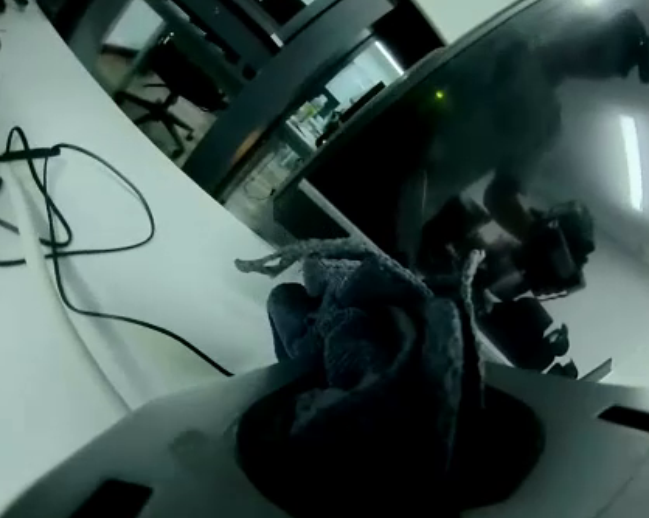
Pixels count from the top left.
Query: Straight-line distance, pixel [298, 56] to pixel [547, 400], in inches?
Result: 21.8 inches.
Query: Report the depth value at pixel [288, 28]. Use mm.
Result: 351 millimetres.
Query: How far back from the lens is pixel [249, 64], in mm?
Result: 387 millimetres.
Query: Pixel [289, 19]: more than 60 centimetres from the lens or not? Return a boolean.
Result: False
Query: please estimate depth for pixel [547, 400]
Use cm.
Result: 4.5 centimetres.
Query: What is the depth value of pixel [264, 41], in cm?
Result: 36.5 centimetres.
